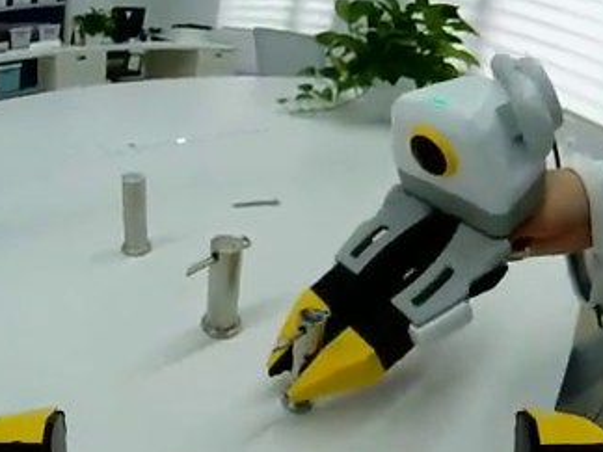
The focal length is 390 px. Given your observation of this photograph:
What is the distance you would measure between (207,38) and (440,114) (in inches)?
153.36

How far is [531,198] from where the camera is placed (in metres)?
0.176

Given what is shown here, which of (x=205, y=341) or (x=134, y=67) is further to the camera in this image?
(x=134, y=67)

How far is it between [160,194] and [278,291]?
194 millimetres

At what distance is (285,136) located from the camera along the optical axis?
0.685 m

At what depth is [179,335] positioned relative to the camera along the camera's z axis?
23.7 centimetres

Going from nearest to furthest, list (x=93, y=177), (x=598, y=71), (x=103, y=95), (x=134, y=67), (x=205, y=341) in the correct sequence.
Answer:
(x=205, y=341) → (x=93, y=177) → (x=103, y=95) → (x=598, y=71) → (x=134, y=67)

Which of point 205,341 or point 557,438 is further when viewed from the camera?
point 205,341

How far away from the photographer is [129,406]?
18.2 centimetres

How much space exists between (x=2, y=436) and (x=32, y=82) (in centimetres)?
511.9

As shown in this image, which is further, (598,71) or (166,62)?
(166,62)

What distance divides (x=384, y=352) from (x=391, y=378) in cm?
7.4

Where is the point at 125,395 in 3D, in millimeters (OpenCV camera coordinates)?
(-97, 93, 188)

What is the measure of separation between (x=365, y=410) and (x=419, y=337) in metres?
0.067

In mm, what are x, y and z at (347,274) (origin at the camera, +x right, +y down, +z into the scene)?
(25, 26, 213)

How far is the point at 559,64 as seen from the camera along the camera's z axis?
189.1 cm

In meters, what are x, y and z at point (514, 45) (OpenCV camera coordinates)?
(1.359, -1.156, 2.053)

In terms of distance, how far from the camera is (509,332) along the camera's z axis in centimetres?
29.5

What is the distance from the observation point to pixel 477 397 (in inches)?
8.99

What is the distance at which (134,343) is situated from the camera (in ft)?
0.734

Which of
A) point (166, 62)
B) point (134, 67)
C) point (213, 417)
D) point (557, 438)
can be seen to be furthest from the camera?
point (134, 67)

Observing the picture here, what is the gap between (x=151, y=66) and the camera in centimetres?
346.1

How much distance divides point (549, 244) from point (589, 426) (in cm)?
14.5
